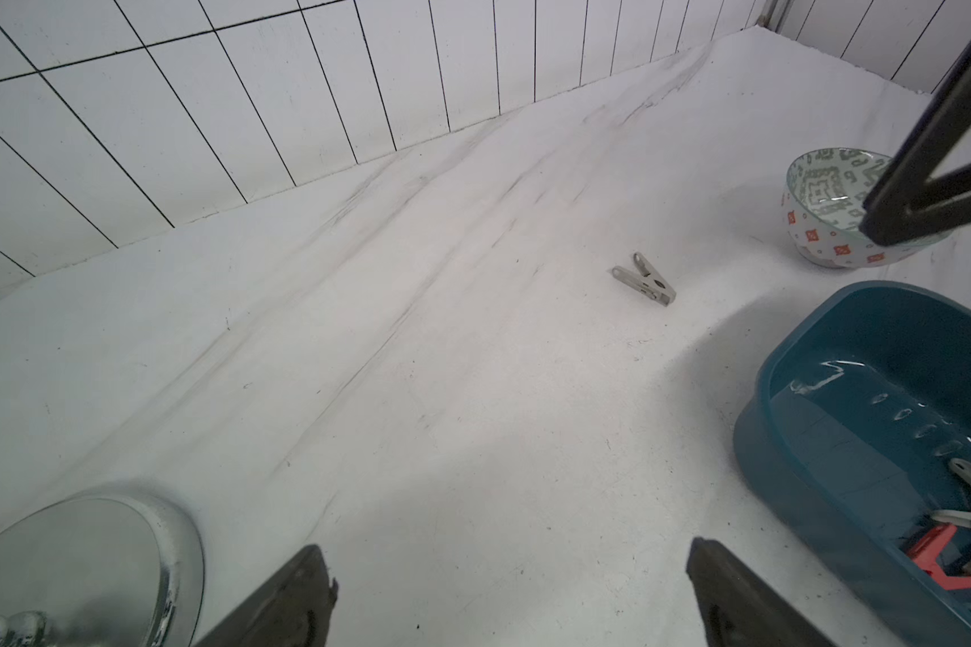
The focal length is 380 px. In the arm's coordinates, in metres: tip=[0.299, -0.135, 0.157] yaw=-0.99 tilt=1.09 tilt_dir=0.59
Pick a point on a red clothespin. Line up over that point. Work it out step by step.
Red clothespin: pixel (926, 550)
Going straight down, the gripper lands at: (506, 599)
Error right in the image ~ 0.234 m
Error up in the image ~ 0.019 m
Image right, in the arm's axes = (cos(yaw), sin(yaw)) = (cos(-0.99), sin(-0.99)) = (0.549, -0.836)
Image up, in the arm's axes = (-sin(yaw), cos(yaw)) = (0.836, 0.549)
Move = error right * image right + error up * image up = 0.234 * (0.549, -0.836) + 0.019 * (0.836, 0.549) = (0.144, -0.185) m
Target = tip + move = (0.299, -0.135) + (0.144, -0.185) = (0.443, -0.320) m
Length of the move = sqrt(0.144**2 + (-0.185)**2) = 0.234 m
Lined up before the move (within 0.02 m)? 0.234 >= 0.02, so no
